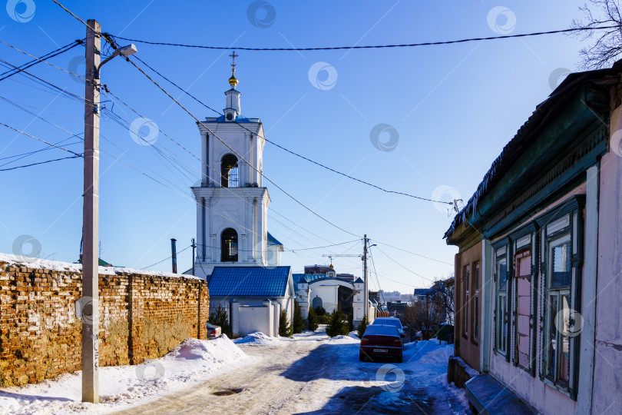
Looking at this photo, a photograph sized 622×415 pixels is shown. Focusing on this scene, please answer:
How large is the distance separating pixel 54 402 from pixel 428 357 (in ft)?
42.4

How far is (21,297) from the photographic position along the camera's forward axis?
8.46 meters

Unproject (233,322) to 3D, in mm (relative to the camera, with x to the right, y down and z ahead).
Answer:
(-4401, 6547, 28469)

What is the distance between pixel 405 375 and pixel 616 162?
1138 centimetres

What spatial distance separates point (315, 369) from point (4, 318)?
876cm

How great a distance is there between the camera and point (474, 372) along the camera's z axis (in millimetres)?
9930

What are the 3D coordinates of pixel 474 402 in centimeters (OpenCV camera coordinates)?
(248, 295, 756)

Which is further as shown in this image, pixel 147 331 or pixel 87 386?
pixel 147 331

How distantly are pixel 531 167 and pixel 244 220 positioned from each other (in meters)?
30.0

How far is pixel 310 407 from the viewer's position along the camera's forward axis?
352 inches

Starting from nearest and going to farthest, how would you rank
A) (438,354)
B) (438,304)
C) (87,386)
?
(87,386), (438,354), (438,304)

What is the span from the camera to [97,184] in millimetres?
8875

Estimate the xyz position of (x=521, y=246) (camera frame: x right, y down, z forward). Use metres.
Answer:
(2.91, 0.53, 6.89)

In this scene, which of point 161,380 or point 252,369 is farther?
point 252,369

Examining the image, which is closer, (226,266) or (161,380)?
(161,380)

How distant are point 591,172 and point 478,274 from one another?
22.9 feet

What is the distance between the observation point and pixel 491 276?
919 centimetres

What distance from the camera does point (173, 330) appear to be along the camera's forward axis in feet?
47.4

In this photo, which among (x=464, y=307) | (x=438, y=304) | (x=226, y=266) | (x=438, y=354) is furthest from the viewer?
(x=438, y=304)

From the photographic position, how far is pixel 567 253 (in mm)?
5043

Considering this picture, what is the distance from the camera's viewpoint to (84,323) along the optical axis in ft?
28.3

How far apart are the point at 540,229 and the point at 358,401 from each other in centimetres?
542

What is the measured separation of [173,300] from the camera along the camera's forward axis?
1469 centimetres
